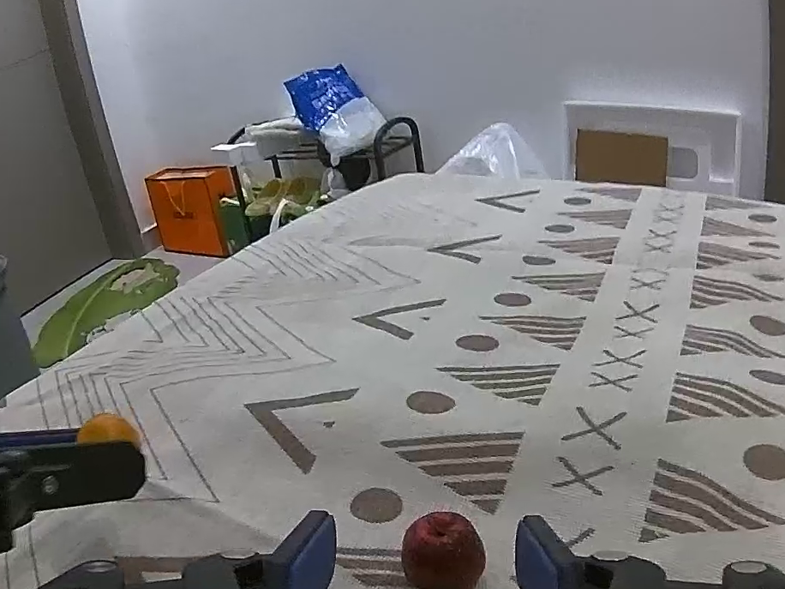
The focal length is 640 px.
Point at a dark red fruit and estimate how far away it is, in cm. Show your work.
Location: (440, 548)
Edge pixels: (401, 555), (484, 555)
Apparent size = 484 - 401 = 83 px
Actual size ≈ 2.3 cm
Distance from the camera = focal length × actual size / apparent size = 640 × 2.3 / 83 = 17.7 cm
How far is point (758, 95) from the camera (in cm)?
129.0
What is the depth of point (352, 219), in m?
0.44
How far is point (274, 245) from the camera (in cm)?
42.3
